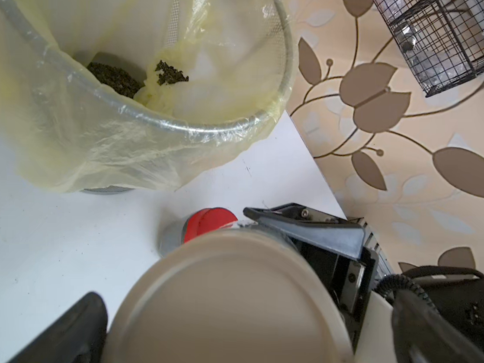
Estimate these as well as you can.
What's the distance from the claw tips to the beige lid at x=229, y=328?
1.3 centimeters
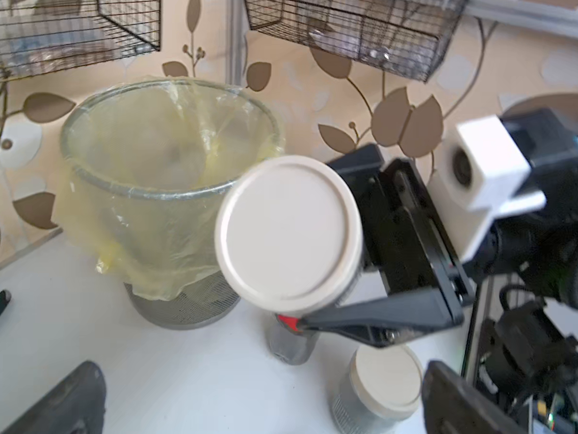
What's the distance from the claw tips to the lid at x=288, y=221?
8.8 centimeters
